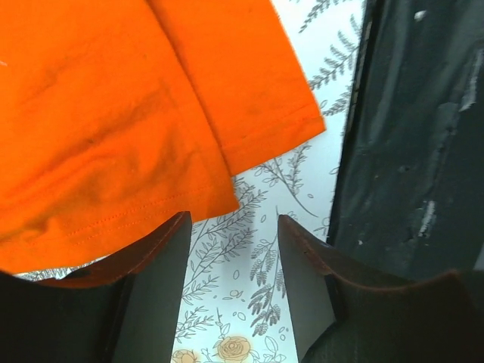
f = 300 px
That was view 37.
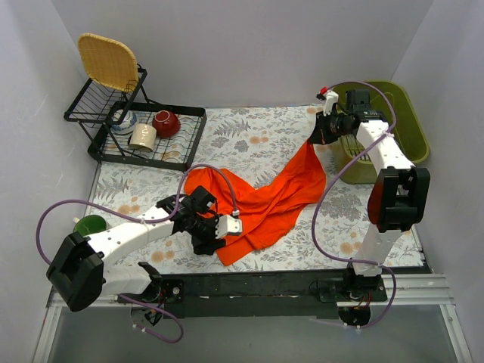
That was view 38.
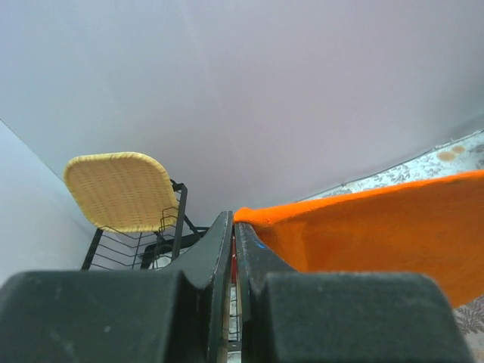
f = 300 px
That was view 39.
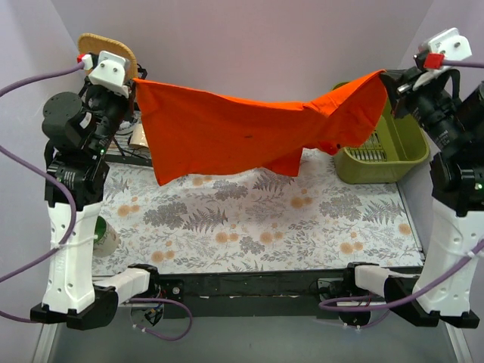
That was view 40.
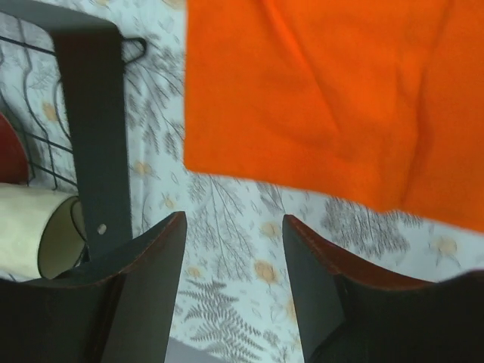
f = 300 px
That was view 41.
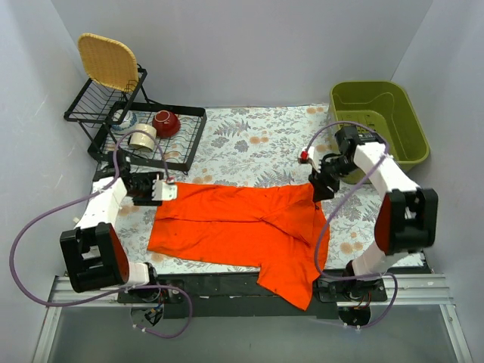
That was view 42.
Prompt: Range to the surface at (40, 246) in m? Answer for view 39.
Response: About 0.519 meters.

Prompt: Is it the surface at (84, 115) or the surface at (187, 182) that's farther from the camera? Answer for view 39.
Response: The surface at (187, 182).

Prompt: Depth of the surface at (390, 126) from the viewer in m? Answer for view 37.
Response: About 0.182 meters.

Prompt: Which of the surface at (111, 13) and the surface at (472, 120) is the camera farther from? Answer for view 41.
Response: The surface at (111, 13).

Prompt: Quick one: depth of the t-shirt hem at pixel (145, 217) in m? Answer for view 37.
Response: About 0.182 meters.

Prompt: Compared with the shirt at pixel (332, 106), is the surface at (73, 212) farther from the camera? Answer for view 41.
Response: Yes.

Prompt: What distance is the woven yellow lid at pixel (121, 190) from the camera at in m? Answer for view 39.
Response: About 0.574 meters.

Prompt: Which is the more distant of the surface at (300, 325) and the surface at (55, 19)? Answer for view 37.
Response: The surface at (55, 19).

